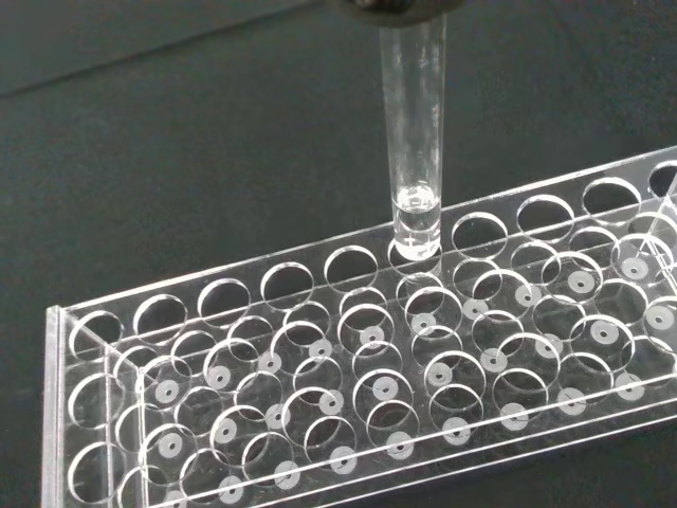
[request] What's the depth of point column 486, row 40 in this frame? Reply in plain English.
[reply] Roughly 37.4 cm from the viewpoint.
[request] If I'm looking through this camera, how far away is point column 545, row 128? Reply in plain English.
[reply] It's 33.8 cm away.
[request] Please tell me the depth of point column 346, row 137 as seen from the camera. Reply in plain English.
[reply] About 35.7 cm from the camera.
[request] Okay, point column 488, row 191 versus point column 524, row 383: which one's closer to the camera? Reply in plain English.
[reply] It looks like point column 524, row 383 is nearer.
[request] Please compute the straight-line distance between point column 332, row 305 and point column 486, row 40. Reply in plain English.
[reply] roughly 19.0 cm
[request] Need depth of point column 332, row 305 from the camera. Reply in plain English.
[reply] I'd estimate 29.0 cm.
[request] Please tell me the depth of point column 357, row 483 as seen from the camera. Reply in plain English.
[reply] I'd say 27.1 cm.
